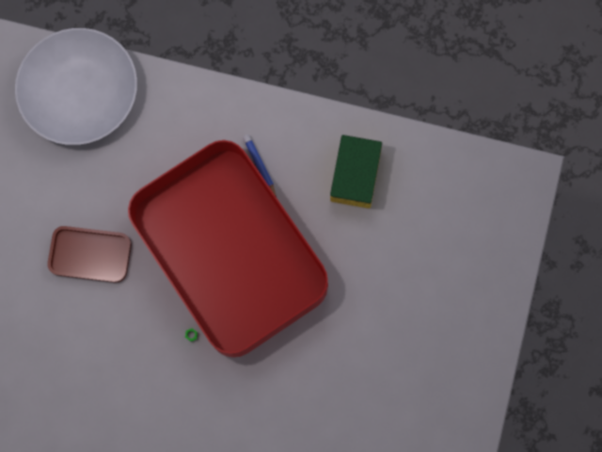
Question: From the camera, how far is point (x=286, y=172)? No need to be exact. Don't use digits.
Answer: One hundred sixty-six centimetres

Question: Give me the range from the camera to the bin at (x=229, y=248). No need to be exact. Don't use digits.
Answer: One hundred sixty-four centimetres

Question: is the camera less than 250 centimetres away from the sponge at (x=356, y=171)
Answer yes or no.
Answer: Yes

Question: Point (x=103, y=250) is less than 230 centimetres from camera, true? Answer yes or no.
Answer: Yes

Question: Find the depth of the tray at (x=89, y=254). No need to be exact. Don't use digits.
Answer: One hundred sixty-four centimetres

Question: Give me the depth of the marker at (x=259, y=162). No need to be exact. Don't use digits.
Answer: One hundred sixty-five centimetres

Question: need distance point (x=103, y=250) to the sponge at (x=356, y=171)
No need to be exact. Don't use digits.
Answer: Thirty-seven centimetres

